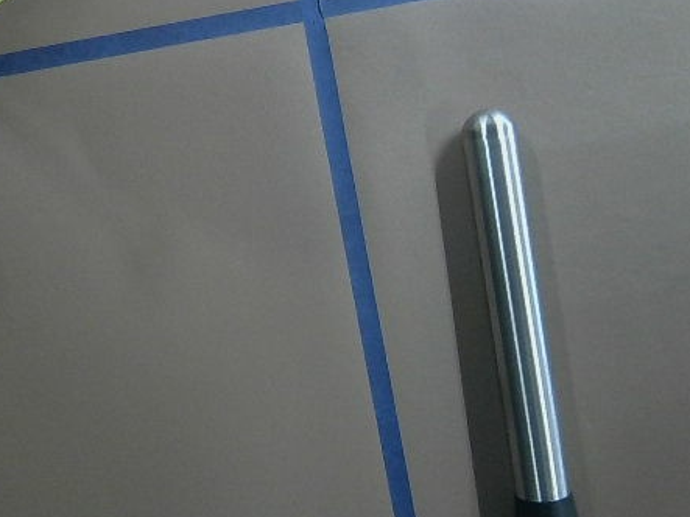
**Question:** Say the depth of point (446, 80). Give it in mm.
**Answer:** It's roughly 328 mm from the lens.

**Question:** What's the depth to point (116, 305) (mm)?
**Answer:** It's roughly 324 mm from the lens.

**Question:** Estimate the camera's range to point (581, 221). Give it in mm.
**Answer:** Somewhere near 340 mm.

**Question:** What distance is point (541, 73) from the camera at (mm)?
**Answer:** Point (541, 73) sits about 332 mm away.

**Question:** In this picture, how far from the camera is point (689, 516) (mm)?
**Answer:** Close to 357 mm.

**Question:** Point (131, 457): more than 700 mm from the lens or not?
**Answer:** no

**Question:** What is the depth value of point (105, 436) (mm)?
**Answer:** Its depth is about 329 mm.

